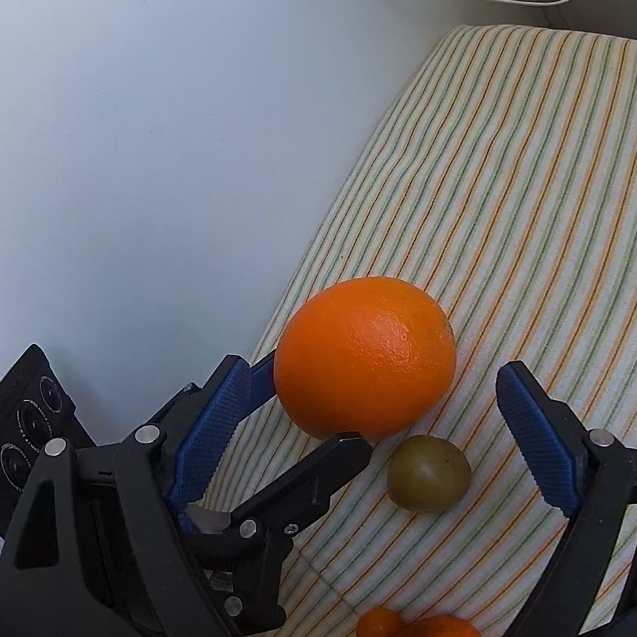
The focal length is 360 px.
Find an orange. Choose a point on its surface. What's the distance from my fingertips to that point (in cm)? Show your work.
Where the fingertips would meet: pixel (372, 366), depth ≈ 12.9 cm
Orange: pixel (366, 357), depth ≈ 10.9 cm
Forward = object depth - fingertip depth = 10.9 - 12.9 = -2.0 cm
Right of the fingertips ≈ -0.2 cm
Down from the fingertips ≈ -0.9 cm
Distance = √(forward² + right² + down²) = √((-2.0)² + (-0.2)² + (-0.9)²) = 2.2 cm
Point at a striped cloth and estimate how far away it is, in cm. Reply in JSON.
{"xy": [613, 214], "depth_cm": 11.0}
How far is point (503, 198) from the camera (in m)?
0.142
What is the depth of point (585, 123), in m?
0.125
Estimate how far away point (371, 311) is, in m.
0.115
